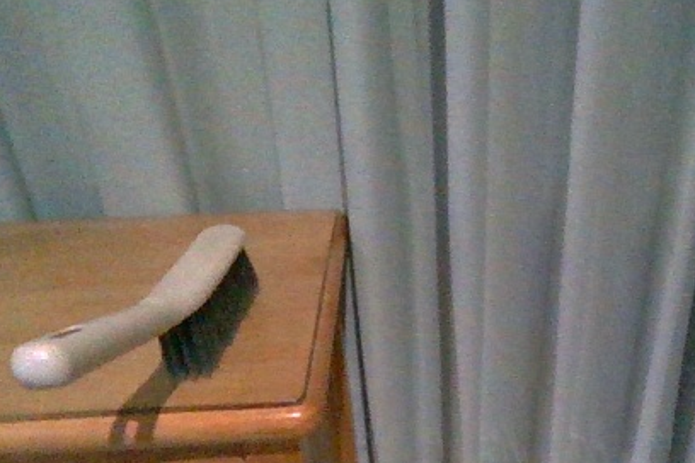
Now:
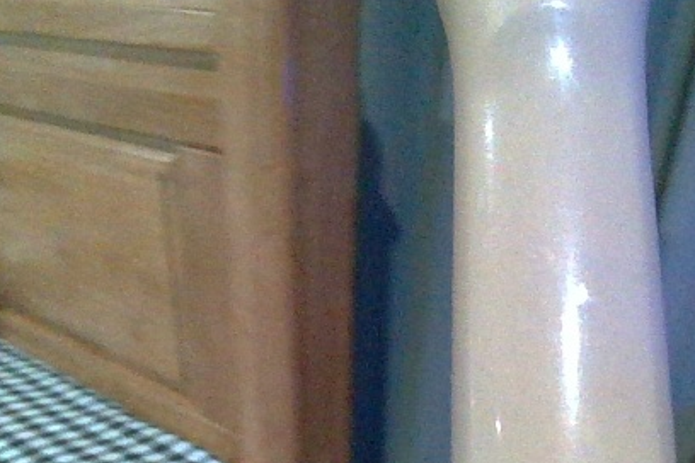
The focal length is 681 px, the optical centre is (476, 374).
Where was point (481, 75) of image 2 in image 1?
moved
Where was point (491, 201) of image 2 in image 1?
out of view
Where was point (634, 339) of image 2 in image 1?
out of view
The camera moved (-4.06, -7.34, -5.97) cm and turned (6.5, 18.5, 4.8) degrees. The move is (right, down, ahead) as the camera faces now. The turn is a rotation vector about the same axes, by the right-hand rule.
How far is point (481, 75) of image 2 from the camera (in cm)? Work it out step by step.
Match in image 1: it moved, so can't triangulate
Depth ≈ 8.4 cm
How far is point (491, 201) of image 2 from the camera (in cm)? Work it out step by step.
Match in image 1: out of view, so can't triangulate
Depth ≈ 8.0 cm
